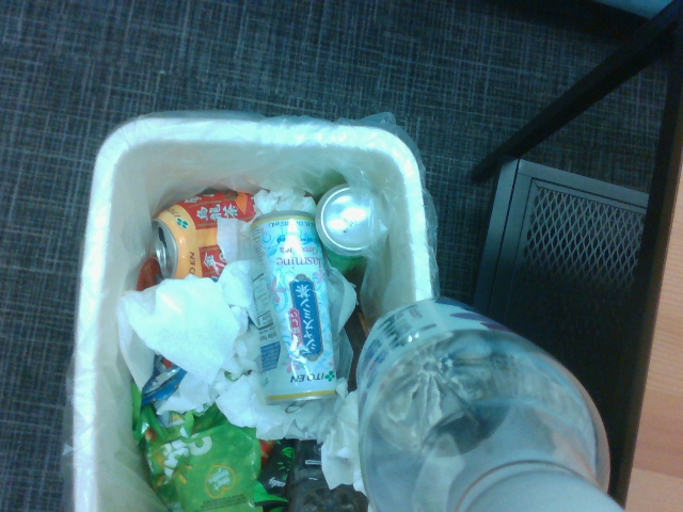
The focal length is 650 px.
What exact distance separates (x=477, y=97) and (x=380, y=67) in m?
0.133

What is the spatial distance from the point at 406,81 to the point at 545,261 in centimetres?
28.9

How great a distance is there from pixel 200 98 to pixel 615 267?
553 millimetres

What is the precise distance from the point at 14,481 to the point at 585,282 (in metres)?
0.703

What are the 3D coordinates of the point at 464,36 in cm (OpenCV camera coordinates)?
(16.0, -28.0, 85.7)

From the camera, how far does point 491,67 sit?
858 mm

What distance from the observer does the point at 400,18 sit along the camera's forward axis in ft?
2.776

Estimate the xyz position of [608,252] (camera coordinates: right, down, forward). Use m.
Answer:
(0.329, 0.003, 0.807)

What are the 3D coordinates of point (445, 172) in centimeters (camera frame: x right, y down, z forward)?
(13.2, -10.0, 83.4)

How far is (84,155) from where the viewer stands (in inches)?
30.45

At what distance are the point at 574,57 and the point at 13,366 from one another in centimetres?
80.0

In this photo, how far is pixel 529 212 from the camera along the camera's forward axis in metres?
0.794

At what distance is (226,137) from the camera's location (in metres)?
0.538

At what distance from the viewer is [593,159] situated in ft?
2.870

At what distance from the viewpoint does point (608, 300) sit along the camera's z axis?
2.629 ft

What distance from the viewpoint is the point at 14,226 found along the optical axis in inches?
29.81

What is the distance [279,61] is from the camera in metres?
0.818

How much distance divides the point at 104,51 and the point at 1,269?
285mm
